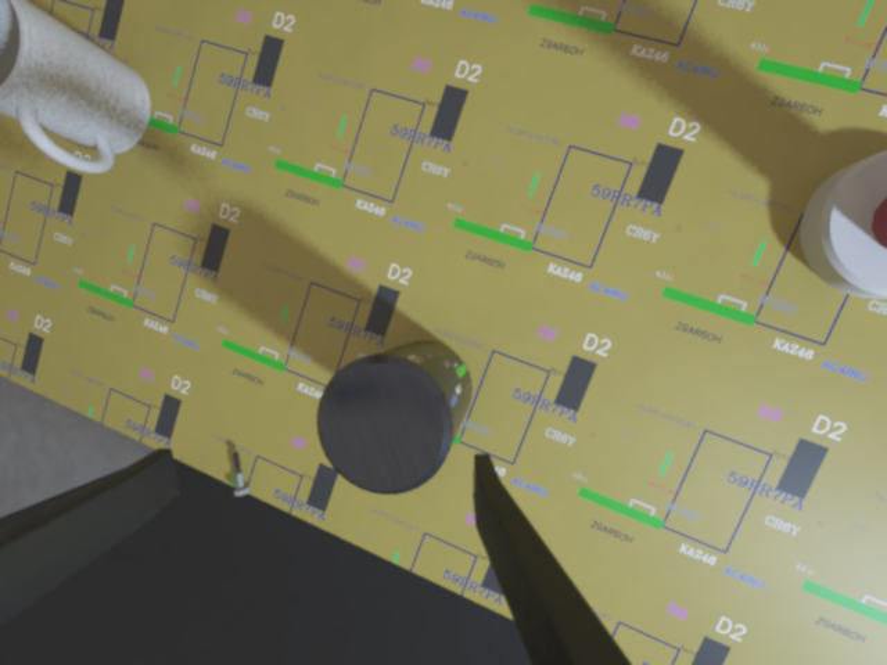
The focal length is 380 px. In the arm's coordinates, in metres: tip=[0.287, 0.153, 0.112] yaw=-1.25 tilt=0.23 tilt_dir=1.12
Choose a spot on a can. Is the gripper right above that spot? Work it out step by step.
Can: at (394, 416)
Where the gripper would land: (377, 427)
Error right in the image: about 0.009 m
Error up in the image: about 0.007 m
Image right, in the arm's axes = (cos(yaw), sin(yaw)) = (cos(-1.25), sin(-1.25)) = (0.315, -0.949)
Image up, in the arm's axes = (-sin(yaw), cos(yaw)) = (0.949, 0.315)
Move = error right * image right + error up * image up = 0.009 * (0.315, -0.949) + 0.007 * (0.949, 0.315) = (0.009, -0.006) m
Target = tip + move = (0.287, 0.153) + (0.009, -0.006) = (0.296, 0.147) m
Distance to move = sqrt(0.009^2 + (-0.006)^2) = 0.011 m
Lined up (within 0.02 m)? 0.011 < 0.02, so yes
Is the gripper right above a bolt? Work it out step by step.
Bolt: at (239, 475)
Where the gripper would land: (377, 427)
Error right in the image: about -0.160 m
Error up in the image: about -0.084 m
Image right, in the arm's axes = (cos(yaw), sin(yaw)) = (cos(-1.25), sin(-1.25)) = (0.315, -0.949)
Image up, in the arm's axes = (-sin(yaw), cos(yaw)) = (0.949, 0.315)
Move = error right * image right + error up * image up = -0.160 * (0.315, -0.949) + (-0.084) * (0.949, 0.315) = (-0.130, 0.125) m
Target = tip + move = (0.287, 0.153) + (-0.130, 0.125) = (0.157, 0.278) m
Distance to move = sqrt((-0.130)^2 + 0.125^2) = 0.180 m
Lined up (within 0.02 m)? 0.180 >= 0.02, so no
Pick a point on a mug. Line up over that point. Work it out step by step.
Mug: at (67, 87)
Where the gripper would land: (377, 427)
Error right in the image: about -0.252 m
Error up in the image: about 0.215 m
Image right, in the arm's axes = (cos(yaw), sin(yaw)) = (cos(-1.25), sin(-1.25)) = (0.315, -0.949)
Image up, in the arm's axes = (-sin(yaw), cos(yaw)) = (0.949, 0.315)
Move = error right * image right + error up * image up = -0.252 * (0.315, -0.949) + 0.215 * (0.949, 0.315) = (0.125, 0.307) m
Target = tip + move = (0.287, 0.153) + (0.125, 0.307) = (0.412, 0.460) m
Distance to move = sqrt(0.125^2 + 0.307^2) = 0.331 m
Lined up before moving (within 0.02 m)? 0.331 >= 0.02, so no
